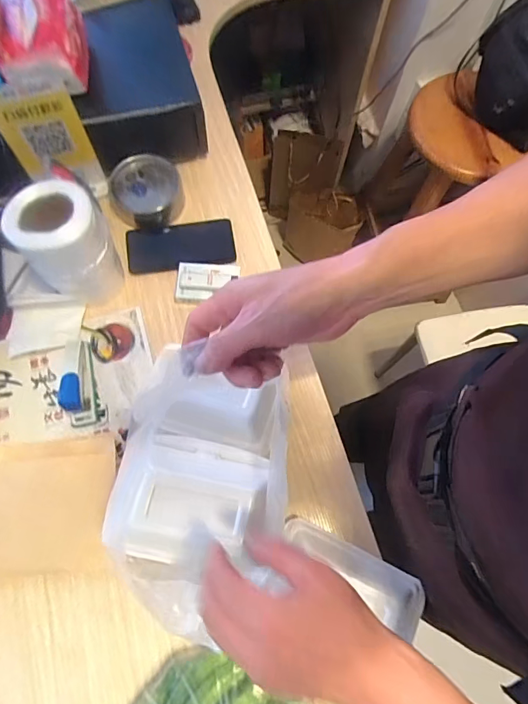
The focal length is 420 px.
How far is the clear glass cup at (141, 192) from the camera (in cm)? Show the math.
Edges: (108, 192), (183, 192)
True size ≈ 11.5 cm
Size in the image = 183 - 108 = 75 px
Depth = focal length * true size / size in the image = 420 * 11.5 / 75 = 64.4 cm
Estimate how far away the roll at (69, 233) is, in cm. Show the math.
Edges: (21, 190), (115, 295)
True size ≈ 18.3 cm
Size in the image = sqrt((115 - 21)^2 + (295 - 190)^2) = 141 px
Depth = focal length * true size / size in the image = 420 * 18.3 / 141 = 54.5 cm
